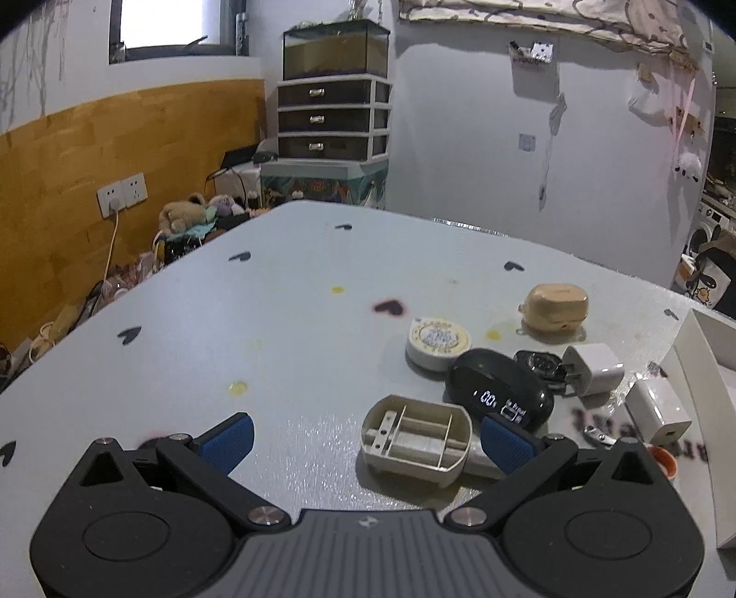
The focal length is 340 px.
Depth difference? the tan earbud case at (554, 306) vs. the black earbud case at (502, 391). Give it in cm. 7.3 centimeters
Depth reading at the round white tin at (438, 343) (cm)? 25.1 centimeters
For this image, is the white charger plug at (594, 370) less than 9 centimeters away from the camera? No
Does the beige ribbed plastic shell at (416, 435) lie farther from the camera than the pale table at (276, 331)? No
